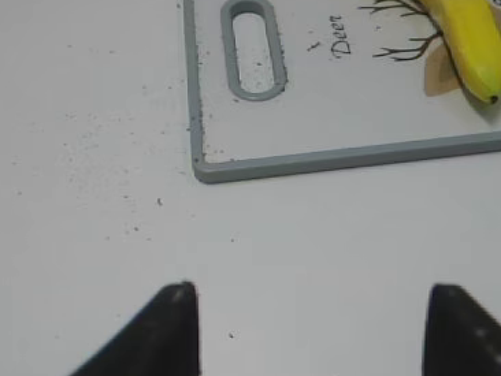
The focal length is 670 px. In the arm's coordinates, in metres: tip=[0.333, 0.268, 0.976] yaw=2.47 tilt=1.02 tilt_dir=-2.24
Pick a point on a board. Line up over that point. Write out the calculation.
Board: pixel (267, 142)
Where the gripper would land: below the image
Offset right in the image ≈ -0.026 m
Offset up in the image ≈ 0.225 m
Image right, in the arm's axes = (cos(yaw), sin(yaw)) = (cos(2.47), sin(2.47)) = (-0.783, 0.622)
Image up, in the arm's axes = (-sin(yaw), cos(yaw)) = (-0.622, -0.783)
Move = offset right × image right + offset up × image up = -0.026 × (-0.783, 0.622) + 0.225 × (-0.622, -0.783) = (-0.120, -0.192) m
Goal = tip + move = (0.333, 0.268) + (-0.120, -0.192) = (0.213, 0.076) m
Distance to move = √((-0.120)² + (-0.192)²) = 0.226 m
Already lined up (within 0.02 m)? 0.226 ≥ 0.02, so no
